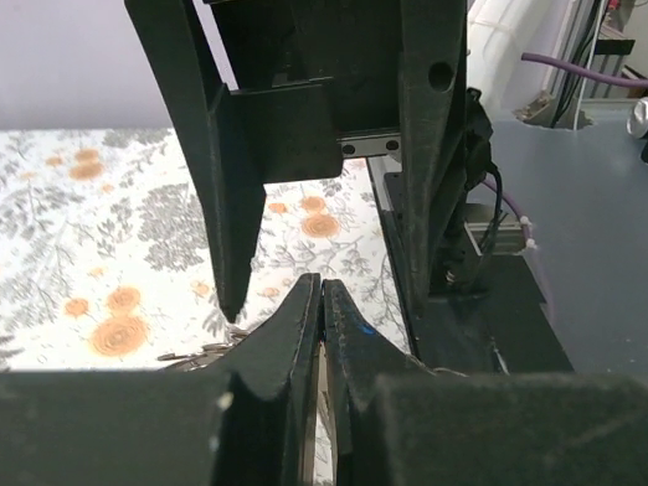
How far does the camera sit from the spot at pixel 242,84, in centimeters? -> 20.1
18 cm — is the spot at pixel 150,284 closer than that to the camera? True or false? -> false
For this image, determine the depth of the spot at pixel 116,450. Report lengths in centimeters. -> 3.1
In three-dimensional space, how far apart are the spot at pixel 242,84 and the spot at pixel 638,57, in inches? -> 92.4
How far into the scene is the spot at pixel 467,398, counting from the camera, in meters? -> 0.033
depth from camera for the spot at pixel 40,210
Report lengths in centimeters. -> 52.8
